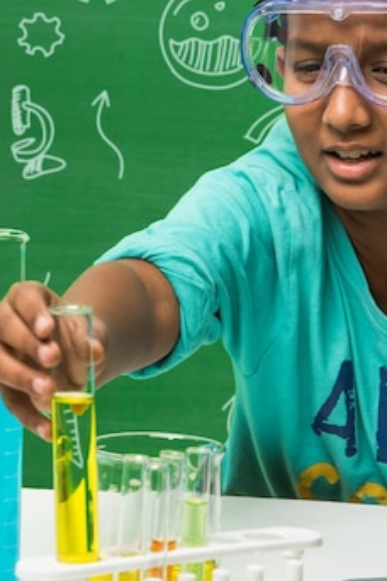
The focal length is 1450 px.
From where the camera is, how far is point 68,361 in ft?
3.40

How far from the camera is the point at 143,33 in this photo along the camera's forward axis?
2.83 m

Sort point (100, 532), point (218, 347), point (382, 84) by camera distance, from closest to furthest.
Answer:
point (100, 532), point (382, 84), point (218, 347)

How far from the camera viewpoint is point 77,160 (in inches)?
113

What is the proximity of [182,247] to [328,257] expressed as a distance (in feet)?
0.89

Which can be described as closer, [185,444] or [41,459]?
[185,444]

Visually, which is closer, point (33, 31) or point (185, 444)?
point (185, 444)

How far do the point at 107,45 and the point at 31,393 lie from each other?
1844 millimetres

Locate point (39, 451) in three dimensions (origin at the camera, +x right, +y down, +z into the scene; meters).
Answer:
(-0.30, 0.31, 2.84)

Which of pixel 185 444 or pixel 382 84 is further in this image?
pixel 382 84

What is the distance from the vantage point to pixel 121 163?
2.84 meters

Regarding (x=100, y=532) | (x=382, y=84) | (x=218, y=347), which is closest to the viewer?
(x=100, y=532)

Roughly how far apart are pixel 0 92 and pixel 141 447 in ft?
6.23

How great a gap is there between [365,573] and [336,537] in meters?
0.12

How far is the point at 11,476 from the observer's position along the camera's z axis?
1.15m

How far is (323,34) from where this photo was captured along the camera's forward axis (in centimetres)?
161

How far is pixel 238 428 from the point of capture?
74.7 inches

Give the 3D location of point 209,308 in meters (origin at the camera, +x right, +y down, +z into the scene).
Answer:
(0.02, 0.02, 1.62)

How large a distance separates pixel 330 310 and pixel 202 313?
0.27m

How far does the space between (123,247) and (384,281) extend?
1.38 ft

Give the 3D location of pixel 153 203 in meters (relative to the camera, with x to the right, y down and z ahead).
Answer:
(-0.08, -0.17, 2.83)

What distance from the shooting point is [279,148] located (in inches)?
72.7

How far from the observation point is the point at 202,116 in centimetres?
282
